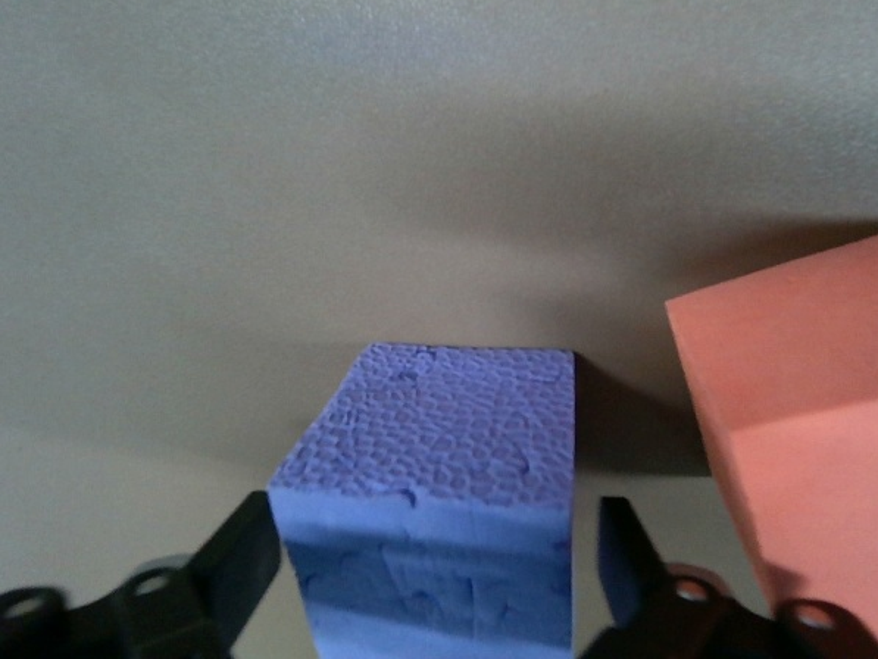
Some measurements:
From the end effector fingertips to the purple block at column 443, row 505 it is 63 millimetres.
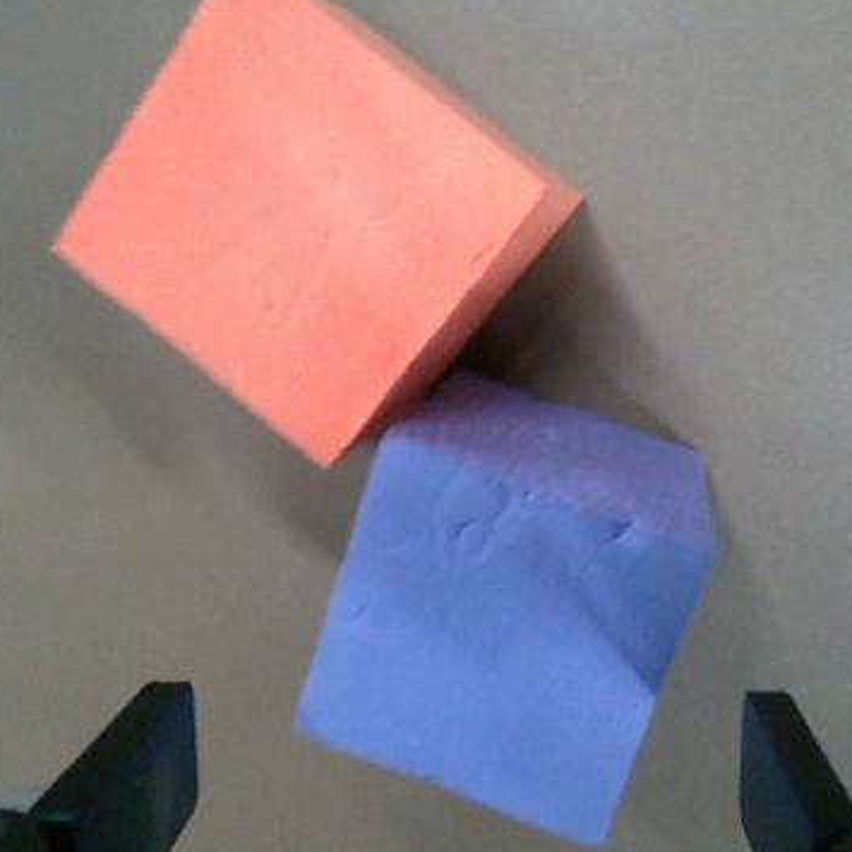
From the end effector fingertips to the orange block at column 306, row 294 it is 83 millimetres.
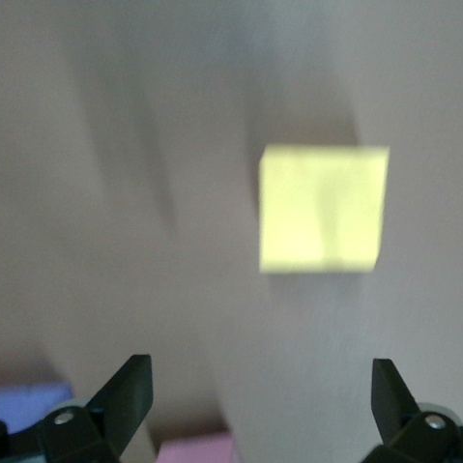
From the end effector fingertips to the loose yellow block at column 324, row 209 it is 86 millimetres.
